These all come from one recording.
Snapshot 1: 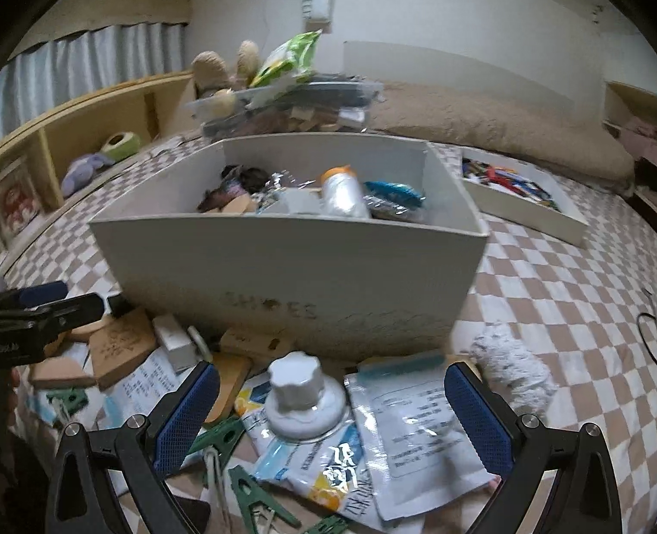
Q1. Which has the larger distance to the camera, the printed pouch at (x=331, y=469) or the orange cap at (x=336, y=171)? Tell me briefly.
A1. The orange cap is further.

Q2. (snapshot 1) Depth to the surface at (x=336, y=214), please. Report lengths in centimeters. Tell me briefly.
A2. Roughly 21.4 cm.

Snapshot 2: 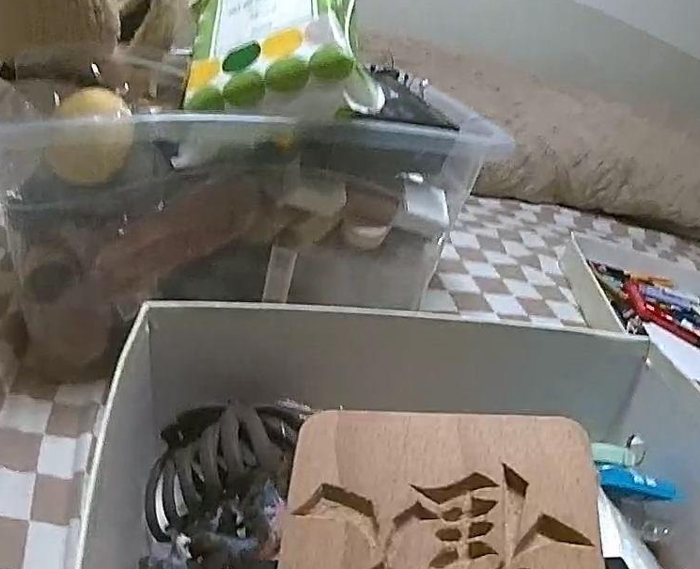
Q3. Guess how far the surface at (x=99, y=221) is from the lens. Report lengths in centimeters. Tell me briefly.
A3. Somewhere near 34.4 cm.

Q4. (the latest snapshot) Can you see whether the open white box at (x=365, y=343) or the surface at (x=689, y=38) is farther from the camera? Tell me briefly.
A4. I'd go with the surface at (x=689, y=38).

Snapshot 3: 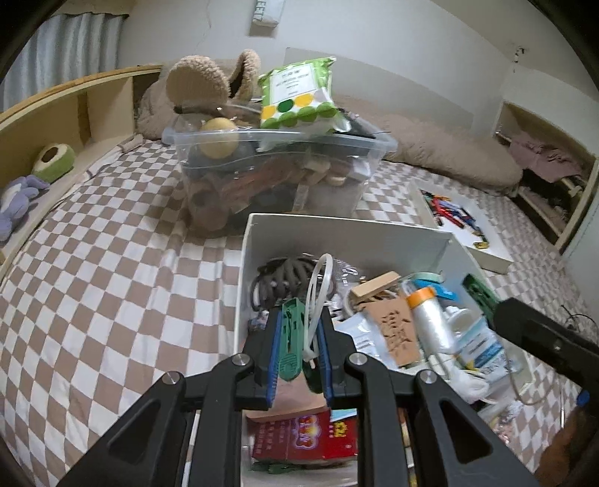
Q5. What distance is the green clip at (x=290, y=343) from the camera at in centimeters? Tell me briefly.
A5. Somewhere near 10.4 cm.

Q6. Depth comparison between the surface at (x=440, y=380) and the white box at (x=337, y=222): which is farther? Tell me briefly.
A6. The white box at (x=337, y=222).

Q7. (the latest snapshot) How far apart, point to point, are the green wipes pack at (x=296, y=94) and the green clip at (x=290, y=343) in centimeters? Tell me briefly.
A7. It comes to 30.4 cm.

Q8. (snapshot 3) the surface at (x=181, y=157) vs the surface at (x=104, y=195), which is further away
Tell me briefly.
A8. The surface at (x=104, y=195) is further away.

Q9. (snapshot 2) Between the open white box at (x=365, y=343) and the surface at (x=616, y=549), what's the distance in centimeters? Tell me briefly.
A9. My estimate is 16.1 cm.

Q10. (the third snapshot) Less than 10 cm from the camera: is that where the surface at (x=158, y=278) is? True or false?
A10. false

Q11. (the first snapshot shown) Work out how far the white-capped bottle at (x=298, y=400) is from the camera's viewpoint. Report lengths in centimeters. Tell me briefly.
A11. Its depth is about 12.7 cm.

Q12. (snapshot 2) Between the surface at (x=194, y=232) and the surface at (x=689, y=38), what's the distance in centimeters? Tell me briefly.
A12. Looks like 131.2 cm.

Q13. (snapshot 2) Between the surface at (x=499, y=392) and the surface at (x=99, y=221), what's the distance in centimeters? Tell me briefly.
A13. 27.1 cm or so.

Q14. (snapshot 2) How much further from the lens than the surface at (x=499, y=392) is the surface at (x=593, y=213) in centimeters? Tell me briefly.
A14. That's about 64.6 cm.

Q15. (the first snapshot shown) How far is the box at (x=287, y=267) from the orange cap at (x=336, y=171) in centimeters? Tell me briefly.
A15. 15.9 cm

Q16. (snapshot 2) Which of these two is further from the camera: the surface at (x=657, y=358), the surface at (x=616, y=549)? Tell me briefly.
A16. The surface at (x=657, y=358) is farther.

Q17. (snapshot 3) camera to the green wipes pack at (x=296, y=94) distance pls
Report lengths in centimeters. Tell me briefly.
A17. Approximately 25.7 cm.

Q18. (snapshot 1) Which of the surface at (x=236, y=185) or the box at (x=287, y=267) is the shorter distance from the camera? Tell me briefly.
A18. The box at (x=287, y=267), I think.

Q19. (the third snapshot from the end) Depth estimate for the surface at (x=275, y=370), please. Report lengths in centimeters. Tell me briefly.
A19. It's roughly 13.3 cm from the lens.

